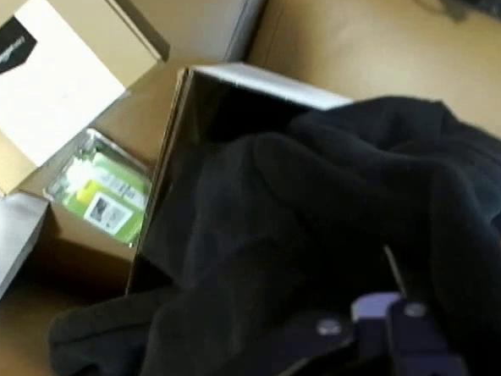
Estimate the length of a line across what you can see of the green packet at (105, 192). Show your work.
Actual size ~ 8.9 cm
Edge pixels: (87, 221), (129, 156)
Size in the image = sqrt((129 - 87)**2 + (221 - 156)**2) = 77 px
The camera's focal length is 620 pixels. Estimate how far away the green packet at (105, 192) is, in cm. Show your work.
Depth = focal length * actual size / size in the image = 620 * 8.9 / 77 = 71.7 cm
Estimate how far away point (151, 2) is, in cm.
68.8
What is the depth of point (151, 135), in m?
0.715
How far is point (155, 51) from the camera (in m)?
0.670
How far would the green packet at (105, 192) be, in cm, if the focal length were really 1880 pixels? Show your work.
Depth = focal length * actual size / size in the image = 1880 * 8.9 / 77 = 217.3 cm
